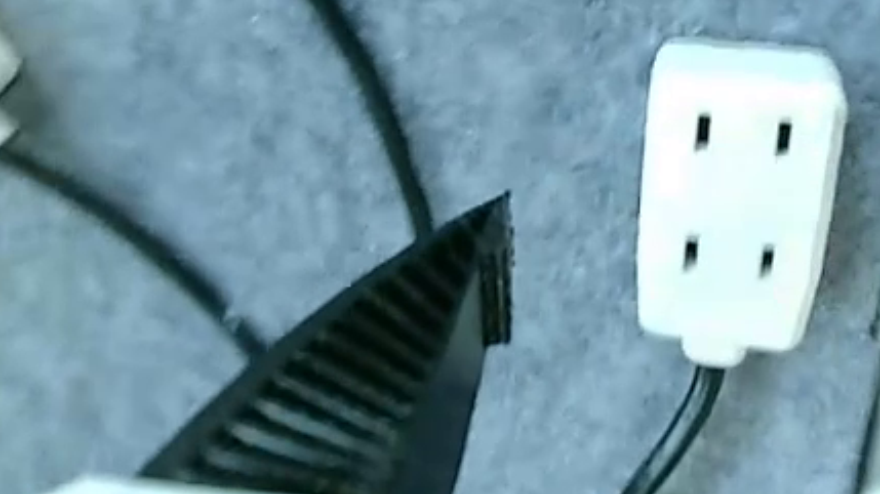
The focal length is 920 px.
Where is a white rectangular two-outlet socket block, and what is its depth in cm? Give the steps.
Position in the image: (743, 191)
Edges: (721, 368), (753, 43)
Size in the image = sqrt((753 - 721)**2 + (368 - 43)**2) = 327 px
Real size ~ 5.8 cm
Distance from the camera = focal length * real size / size in the image = 920 * 5.8 / 327 = 16.3 cm
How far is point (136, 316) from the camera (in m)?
0.19
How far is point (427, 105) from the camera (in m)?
0.17
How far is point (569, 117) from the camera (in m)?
0.16
